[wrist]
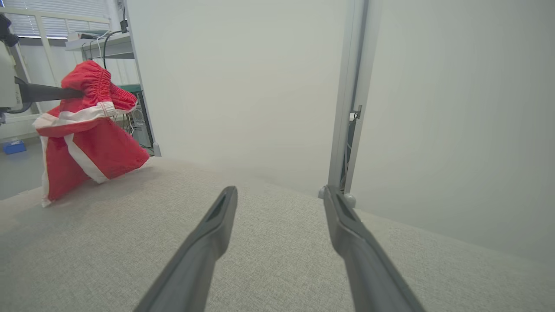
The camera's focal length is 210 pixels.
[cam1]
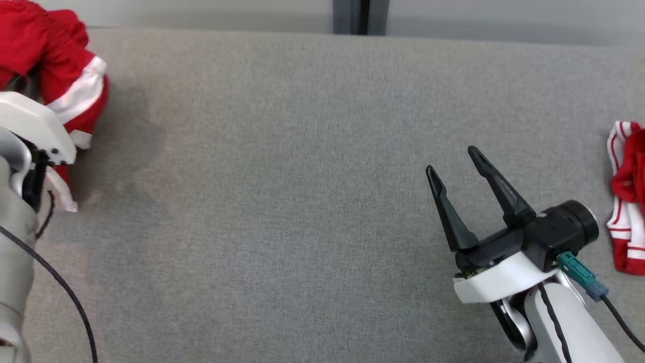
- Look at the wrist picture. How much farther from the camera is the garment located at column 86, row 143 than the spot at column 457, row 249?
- 8.8 cm
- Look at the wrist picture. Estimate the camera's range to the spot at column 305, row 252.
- 24.9 cm
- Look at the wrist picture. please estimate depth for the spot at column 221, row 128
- 82.2 cm
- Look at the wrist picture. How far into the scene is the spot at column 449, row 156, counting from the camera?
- 46.7 cm
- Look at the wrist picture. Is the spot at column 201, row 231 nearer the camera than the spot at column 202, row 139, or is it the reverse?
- The spot at column 201, row 231
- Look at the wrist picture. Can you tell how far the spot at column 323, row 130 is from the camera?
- 60.1 cm
